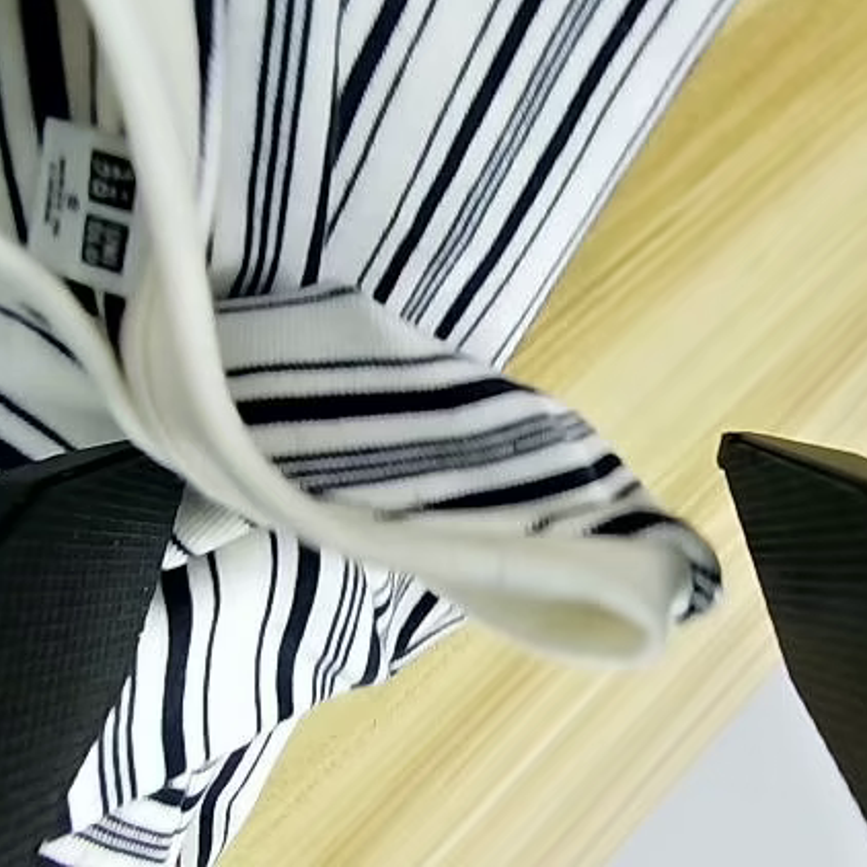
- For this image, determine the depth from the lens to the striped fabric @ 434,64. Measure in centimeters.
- Maybe 9 cm.
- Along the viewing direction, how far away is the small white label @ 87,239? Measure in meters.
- I'd say 0.08 m.
